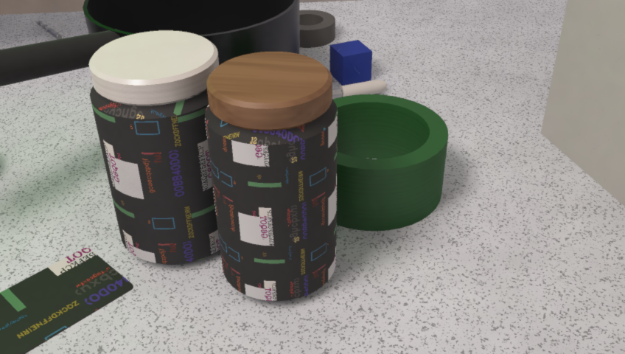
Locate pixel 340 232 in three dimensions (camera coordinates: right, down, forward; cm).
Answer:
(1.8, 3.6, 44.0)

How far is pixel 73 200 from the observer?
47.3cm

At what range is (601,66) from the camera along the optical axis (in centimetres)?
45.7

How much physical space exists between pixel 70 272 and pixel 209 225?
0.09m

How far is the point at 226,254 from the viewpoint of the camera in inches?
14.98

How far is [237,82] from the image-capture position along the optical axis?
13.13 inches

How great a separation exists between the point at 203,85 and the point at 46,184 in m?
0.19

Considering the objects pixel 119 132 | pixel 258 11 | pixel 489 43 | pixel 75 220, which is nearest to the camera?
pixel 119 132

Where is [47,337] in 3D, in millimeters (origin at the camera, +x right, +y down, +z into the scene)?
(-144, 87, 367)

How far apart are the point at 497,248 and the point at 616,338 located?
8.8 centimetres

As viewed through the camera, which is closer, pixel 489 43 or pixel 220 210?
pixel 220 210

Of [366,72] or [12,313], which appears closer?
[12,313]

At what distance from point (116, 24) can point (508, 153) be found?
1.132ft

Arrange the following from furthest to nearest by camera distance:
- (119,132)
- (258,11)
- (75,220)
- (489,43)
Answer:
(489,43)
(258,11)
(75,220)
(119,132)

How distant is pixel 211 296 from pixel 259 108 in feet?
0.43

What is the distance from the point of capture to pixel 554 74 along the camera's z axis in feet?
1.67

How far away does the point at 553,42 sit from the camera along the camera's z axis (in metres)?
0.69

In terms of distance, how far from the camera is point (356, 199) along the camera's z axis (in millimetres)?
429

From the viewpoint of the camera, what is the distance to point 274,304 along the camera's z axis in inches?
15.21

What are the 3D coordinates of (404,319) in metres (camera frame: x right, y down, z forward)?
(0.051, 0.079, 0.376)

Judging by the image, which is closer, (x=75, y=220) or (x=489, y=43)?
(x=75, y=220)

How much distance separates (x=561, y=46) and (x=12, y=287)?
1.331ft

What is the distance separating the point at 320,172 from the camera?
1.131 ft
